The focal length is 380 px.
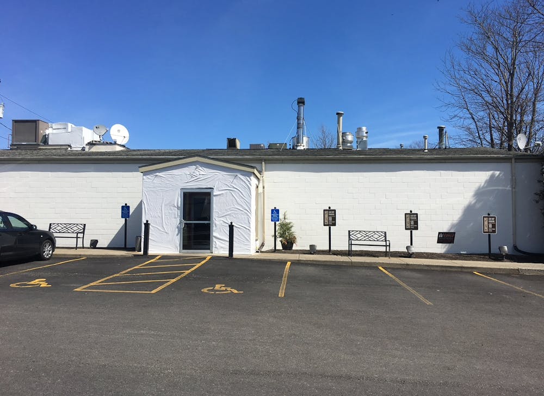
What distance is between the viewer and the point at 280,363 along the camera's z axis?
428 centimetres

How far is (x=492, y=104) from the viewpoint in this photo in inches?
1030

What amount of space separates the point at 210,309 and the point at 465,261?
9.58m

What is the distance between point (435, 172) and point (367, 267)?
5857 millimetres

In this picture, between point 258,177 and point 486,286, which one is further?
point 258,177

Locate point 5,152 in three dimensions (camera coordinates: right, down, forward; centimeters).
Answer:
(-1187, -205, 1680)

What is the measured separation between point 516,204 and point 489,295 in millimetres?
8270

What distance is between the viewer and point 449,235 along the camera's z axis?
46.3 ft

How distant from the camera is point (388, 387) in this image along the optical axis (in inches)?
147

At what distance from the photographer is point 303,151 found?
55.7ft

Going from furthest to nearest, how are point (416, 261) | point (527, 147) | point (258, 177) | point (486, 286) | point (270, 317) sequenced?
point (527, 147) → point (258, 177) → point (416, 261) → point (486, 286) → point (270, 317)

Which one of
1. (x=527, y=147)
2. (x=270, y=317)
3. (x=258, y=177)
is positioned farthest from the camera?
(x=527, y=147)

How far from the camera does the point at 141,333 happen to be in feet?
16.9

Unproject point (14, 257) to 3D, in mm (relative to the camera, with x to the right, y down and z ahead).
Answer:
(-7059, 1617, 10328)

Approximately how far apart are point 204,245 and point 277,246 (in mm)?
3416

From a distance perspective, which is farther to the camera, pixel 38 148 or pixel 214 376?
pixel 38 148

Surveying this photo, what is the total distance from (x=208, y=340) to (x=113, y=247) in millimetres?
11788

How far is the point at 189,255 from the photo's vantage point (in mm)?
12633

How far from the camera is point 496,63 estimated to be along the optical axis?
25.4 metres

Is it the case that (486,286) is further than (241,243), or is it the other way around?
(241,243)

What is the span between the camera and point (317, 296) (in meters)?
7.58

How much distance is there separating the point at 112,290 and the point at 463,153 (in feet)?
47.3

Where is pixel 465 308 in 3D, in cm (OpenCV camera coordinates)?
(359, 204, 698)
